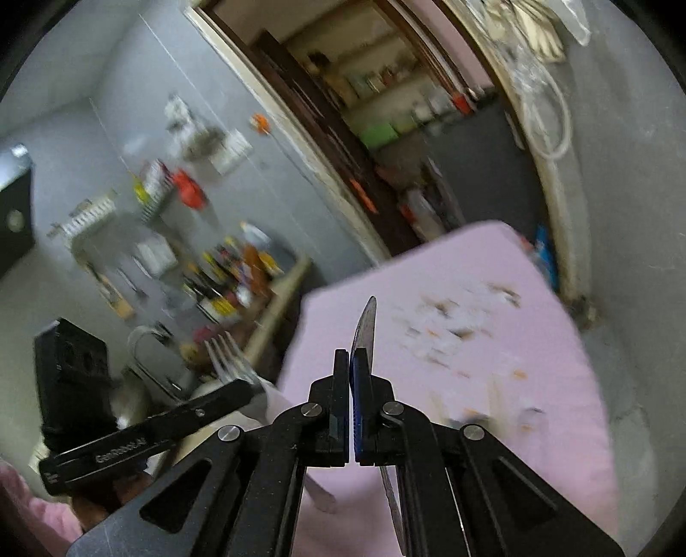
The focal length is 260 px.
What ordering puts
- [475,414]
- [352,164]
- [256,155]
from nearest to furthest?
[475,414], [256,155], [352,164]

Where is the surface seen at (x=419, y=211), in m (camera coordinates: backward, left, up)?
(-1.680, -0.505, 0.522)

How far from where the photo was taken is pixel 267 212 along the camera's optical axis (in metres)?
0.92

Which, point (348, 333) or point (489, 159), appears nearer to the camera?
point (348, 333)

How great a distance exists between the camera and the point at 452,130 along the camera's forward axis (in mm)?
915

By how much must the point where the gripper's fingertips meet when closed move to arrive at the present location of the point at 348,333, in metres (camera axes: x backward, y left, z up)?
(-0.350, -0.006, -0.044)

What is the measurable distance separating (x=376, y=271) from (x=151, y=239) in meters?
0.96

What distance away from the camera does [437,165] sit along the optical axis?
3.405 ft

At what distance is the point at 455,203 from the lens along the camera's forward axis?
1185 millimetres

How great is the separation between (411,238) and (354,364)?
66.44 inches

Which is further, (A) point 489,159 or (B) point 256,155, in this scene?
(A) point 489,159

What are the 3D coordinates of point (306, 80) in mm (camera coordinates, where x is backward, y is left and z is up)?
(-1237, 234, 1285)

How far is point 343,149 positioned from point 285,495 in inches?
65.31

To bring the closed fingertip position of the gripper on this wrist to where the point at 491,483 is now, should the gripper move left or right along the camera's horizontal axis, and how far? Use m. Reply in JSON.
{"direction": "right", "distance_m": 0.035}

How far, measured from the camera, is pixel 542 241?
97.2cm

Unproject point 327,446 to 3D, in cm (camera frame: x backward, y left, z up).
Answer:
(-6.8, 0.5, -4.7)

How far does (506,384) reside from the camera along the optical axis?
22.9 centimetres

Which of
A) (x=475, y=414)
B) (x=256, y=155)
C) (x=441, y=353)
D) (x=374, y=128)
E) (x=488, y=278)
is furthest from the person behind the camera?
(x=374, y=128)

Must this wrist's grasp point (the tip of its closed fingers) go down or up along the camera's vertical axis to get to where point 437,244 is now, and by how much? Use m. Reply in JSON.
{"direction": "up", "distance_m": 0.130}

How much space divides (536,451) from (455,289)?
0.28 metres

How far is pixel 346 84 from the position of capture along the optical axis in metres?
1.56

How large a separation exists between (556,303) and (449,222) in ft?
5.28

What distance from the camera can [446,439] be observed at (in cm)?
6.7

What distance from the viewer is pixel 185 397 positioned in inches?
29.20

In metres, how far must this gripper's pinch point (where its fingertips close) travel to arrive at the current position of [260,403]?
0.07

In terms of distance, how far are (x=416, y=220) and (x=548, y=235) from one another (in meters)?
0.95

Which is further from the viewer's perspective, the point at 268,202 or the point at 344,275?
the point at 344,275
